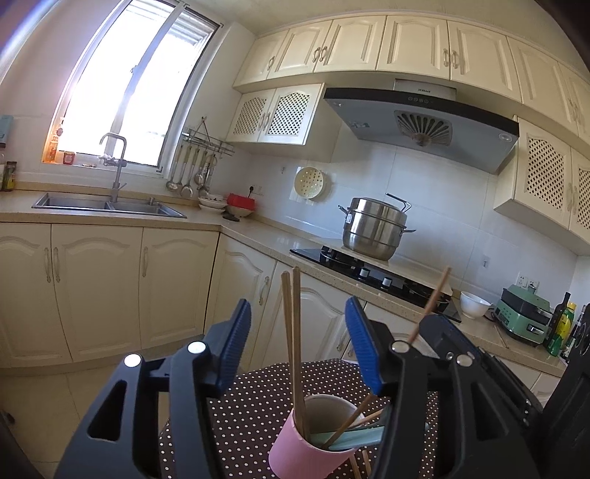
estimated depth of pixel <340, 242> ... 1.104 m
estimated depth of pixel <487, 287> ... 0.891 m
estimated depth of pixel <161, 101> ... 1.116 m
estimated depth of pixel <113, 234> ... 0.679 m
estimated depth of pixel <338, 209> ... 1.402 m
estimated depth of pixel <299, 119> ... 1.191 m
